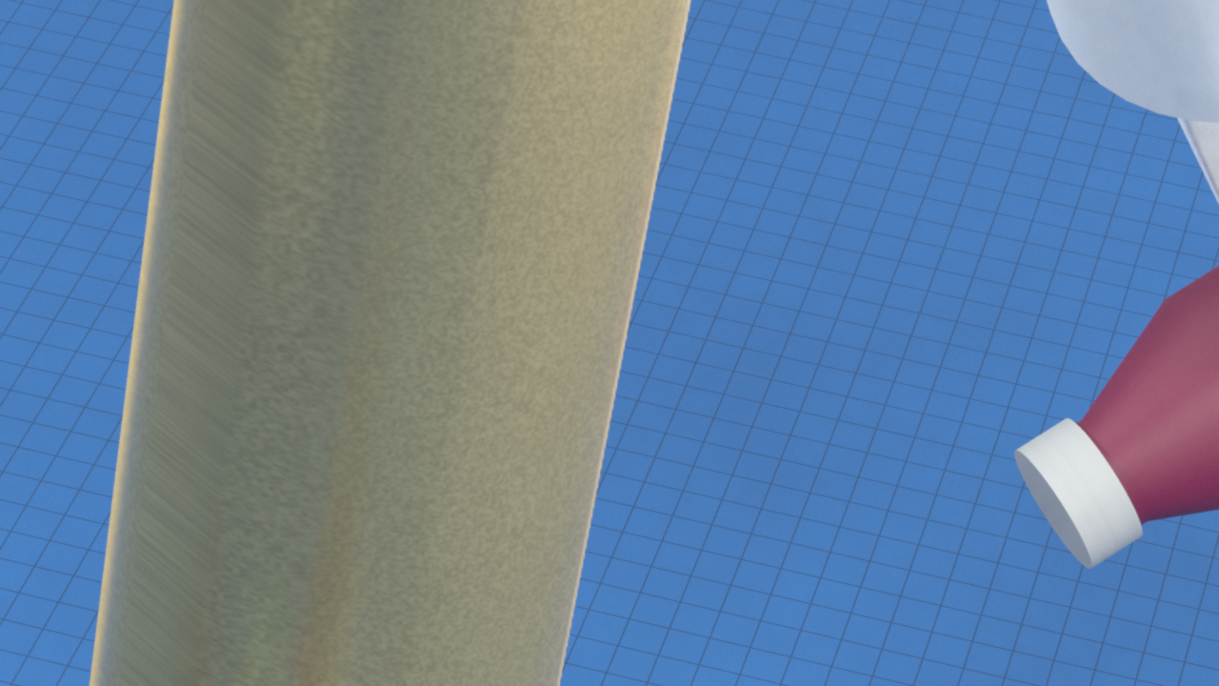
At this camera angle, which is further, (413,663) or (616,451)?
(616,451)

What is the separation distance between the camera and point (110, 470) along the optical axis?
1328mm

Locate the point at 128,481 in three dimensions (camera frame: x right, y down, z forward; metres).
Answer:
(-0.073, 0.021, 0.682)

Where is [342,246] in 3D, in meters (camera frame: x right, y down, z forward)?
(-0.037, -0.013, 0.631)

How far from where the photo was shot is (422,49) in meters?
0.613

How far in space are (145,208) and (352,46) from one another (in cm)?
82.0

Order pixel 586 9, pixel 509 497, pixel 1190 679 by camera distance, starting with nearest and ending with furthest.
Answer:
pixel 586 9 → pixel 509 497 → pixel 1190 679

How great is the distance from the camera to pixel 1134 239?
1447 mm

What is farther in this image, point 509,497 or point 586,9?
point 509,497

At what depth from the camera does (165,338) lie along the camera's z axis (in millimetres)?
658

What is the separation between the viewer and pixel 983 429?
4.486ft

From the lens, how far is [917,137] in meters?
1.483

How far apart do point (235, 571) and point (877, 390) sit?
0.728 metres

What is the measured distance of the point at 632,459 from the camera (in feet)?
4.417

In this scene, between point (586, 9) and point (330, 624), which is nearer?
point (586, 9)

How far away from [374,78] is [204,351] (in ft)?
0.190

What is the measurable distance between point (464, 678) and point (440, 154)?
0.306ft

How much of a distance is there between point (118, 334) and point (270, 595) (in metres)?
0.722

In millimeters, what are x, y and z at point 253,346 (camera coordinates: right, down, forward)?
(-51, 0, 644)

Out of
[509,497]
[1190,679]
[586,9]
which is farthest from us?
[1190,679]

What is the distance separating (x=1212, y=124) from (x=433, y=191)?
1.185 feet

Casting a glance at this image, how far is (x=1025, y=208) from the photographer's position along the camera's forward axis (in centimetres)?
145.6

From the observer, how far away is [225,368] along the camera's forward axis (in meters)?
0.649
